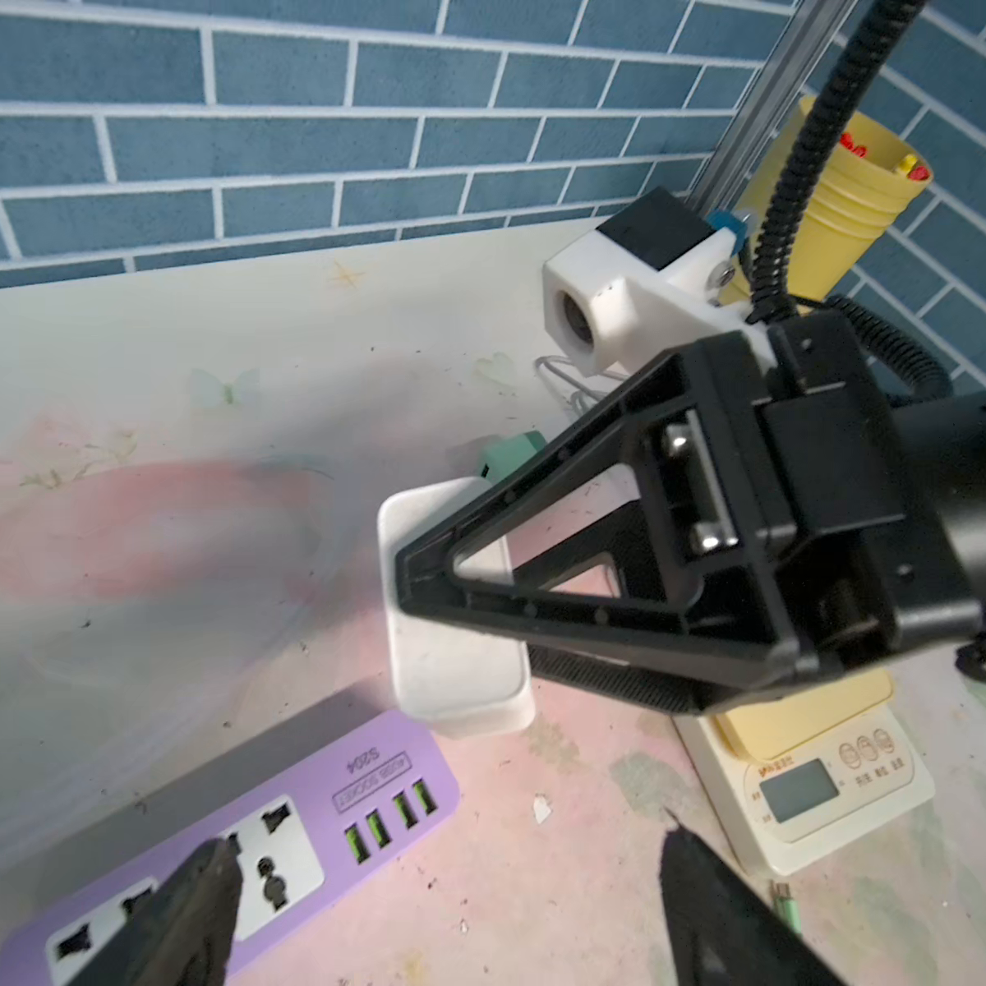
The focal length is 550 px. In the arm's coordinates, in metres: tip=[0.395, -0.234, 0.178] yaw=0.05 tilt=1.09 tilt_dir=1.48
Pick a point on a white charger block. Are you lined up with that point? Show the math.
White charger block: pixel (458, 672)
Where the gripper would land if lowered vertically: (340, 894)
Error right in the picture ≈ 0.011 m
Error up in the picture ≈ 0.041 m
Picture right, in the arm's axes = (cos(yaw), sin(yaw)) = (cos(0.05), sin(0.05)) = (0.999, 0.050)
Picture up, in the arm's axes = (-sin(yaw), cos(yaw)) = (-0.050, 0.999)
Move = error right × picture right + error up × picture up = 0.011 × (0.999, 0.050) + 0.041 × (-0.050, 0.999) = (0.009, 0.042) m
Goal = tip + move = (0.395, -0.234) + (0.009, 0.042) = (0.404, -0.192) m
Length of the move = √(0.009² + 0.042²) = 0.043 m
Lined up (within 0.02 m)? 0.043 ≥ 0.02, so no
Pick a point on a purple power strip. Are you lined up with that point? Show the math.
Purple power strip: pixel (347, 782)
Where the gripper would land if lowered vertically: (340, 894)
Error right in the picture ≈ -0.004 m
Error up in the picture ≈ 0.034 m
Picture right, in the arm's axes = (cos(yaw), sin(yaw)) = (cos(0.05), sin(0.05)) = (0.999, 0.050)
Picture up, in the arm's axes = (-sin(yaw), cos(yaw)) = (-0.050, 0.999)
Move = error right × picture right + error up × picture up = -0.004 × (0.999, 0.050) + 0.034 × (-0.050, 0.999) = (-0.006, 0.034) m
Goal = tip + move = (0.395, -0.234) + (-0.006, 0.034) = (0.389, -0.200) m
Length of the move = √((-0.006)² + 0.034²) = 0.035 m
Lined up (within 0.02 m)? 0.035 ≥ 0.02, so no
